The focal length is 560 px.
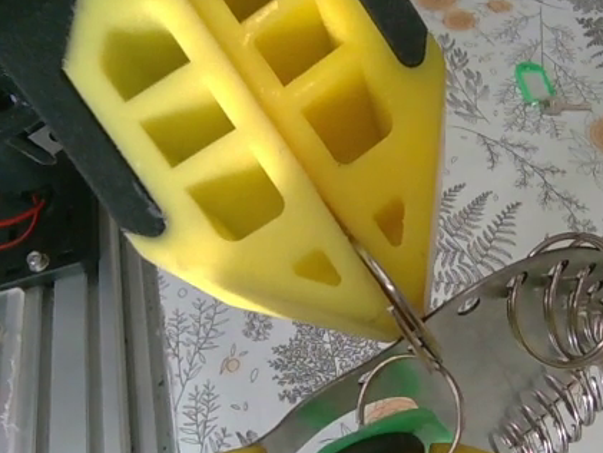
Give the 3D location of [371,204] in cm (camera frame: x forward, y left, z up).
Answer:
(7.8, -1.0, 0.3)

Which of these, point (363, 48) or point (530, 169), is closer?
point (363, 48)

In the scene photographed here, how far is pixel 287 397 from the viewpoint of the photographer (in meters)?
0.295

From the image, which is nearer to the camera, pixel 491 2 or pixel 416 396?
pixel 416 396

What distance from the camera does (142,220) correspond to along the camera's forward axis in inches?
3.09

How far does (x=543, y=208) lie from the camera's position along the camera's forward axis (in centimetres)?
34.1

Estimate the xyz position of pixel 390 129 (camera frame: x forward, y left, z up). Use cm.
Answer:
(8.0, -1.3, 1.4)

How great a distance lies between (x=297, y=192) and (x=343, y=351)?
24.1cm

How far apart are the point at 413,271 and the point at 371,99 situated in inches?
1.00

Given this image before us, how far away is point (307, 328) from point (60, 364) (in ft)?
0.482

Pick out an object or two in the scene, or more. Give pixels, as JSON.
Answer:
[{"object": "flat metal strip", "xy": [481, 356]}, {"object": "keyring", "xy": [406, 321]}]

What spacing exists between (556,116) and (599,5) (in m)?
0.145

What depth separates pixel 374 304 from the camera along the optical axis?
7.7 centimetres

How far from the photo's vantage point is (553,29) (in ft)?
1.467

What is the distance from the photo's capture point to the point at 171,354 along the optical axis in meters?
0.323

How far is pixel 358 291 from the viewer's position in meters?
0.077

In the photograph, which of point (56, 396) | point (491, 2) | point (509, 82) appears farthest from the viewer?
point (491, 2)

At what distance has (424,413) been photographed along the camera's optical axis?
89mm
